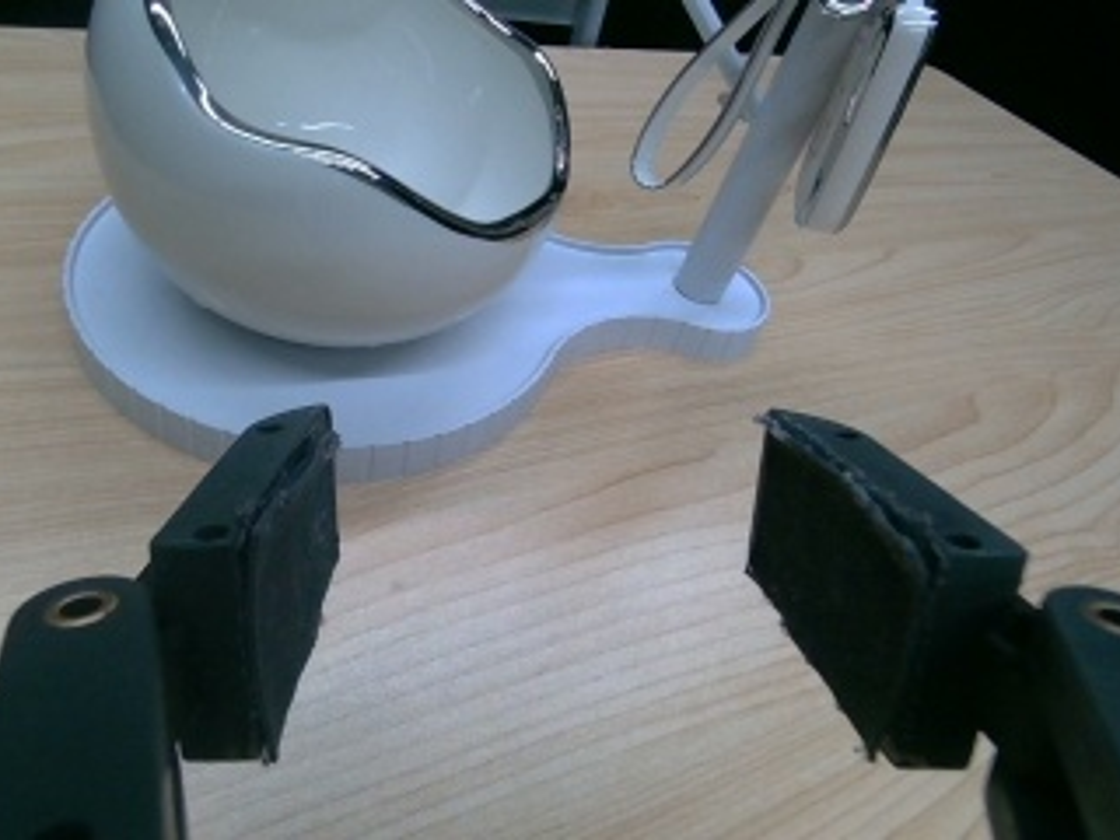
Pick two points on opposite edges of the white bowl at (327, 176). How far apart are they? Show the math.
Actual size ≈ 12.5 cm
Opposite edges: (106, 173), (565, 173)
Apparent size = 565 - 106 = 459 px
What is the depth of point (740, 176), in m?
0.264
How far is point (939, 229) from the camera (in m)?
0.414
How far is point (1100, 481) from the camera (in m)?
0.290
